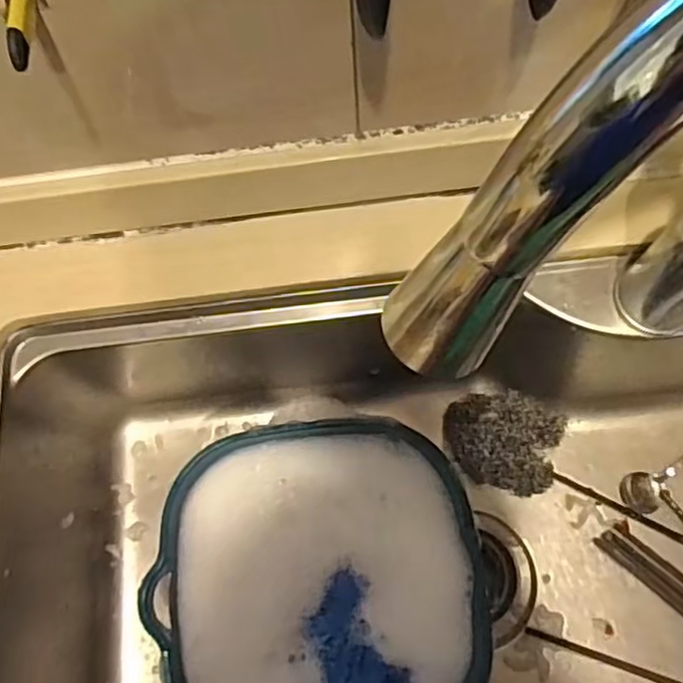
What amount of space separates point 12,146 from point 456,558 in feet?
1.48

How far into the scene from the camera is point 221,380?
26.20 inches

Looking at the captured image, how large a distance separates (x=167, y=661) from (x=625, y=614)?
15.32 inches

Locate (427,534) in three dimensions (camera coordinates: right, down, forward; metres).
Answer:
(0.071, 0.160, 0.555)

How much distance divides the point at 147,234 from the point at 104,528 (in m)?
0.29

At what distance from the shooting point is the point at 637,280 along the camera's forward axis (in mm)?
470

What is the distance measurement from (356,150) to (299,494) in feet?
0.95

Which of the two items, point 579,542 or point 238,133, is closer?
point 238,133

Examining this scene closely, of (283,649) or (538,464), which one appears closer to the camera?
(283,649)

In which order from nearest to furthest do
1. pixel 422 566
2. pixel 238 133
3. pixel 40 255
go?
1. pixel 238 133
2. pixel 40 255
3. pixel 422 566

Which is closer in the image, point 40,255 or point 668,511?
point 40,255

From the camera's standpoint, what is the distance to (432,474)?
55.9cm

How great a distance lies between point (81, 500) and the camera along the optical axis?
611 millimetres

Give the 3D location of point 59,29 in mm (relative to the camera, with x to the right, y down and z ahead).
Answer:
(-142, -157, 330)

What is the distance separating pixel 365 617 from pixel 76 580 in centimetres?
25.7

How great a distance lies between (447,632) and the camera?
0.53m

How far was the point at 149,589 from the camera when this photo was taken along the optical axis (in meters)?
0.53

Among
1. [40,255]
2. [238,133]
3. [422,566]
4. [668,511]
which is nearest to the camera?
[238,133]

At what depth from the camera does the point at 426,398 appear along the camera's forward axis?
66.9 centimetres

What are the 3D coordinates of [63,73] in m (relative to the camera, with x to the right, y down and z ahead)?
(-0.152, -0.147, 0.359)

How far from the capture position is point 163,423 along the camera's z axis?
2.150ft

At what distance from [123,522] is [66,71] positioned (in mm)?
412

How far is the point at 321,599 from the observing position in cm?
55.2
